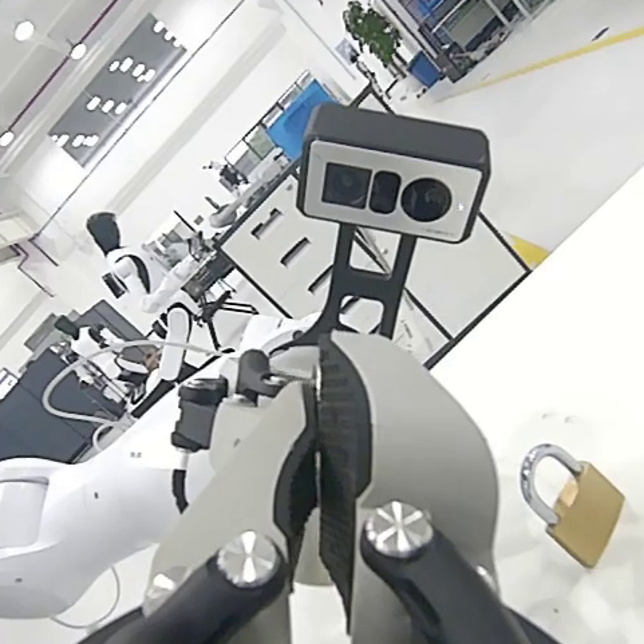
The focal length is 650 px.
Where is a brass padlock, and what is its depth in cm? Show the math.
Pixel: (577, 506)
Edges: (545, 527), (597, 469)
Size in the image = √((597 − 545)² + (527 − 469)²) = 78 px
Actual size ≈ 4.2 cm
Depth = focal length × actual size ÷ size in the image = 650 × 4.2 ÷ 78 = 35.0 cm
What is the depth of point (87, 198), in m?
5.740
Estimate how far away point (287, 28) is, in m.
5.585
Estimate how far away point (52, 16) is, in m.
5.196
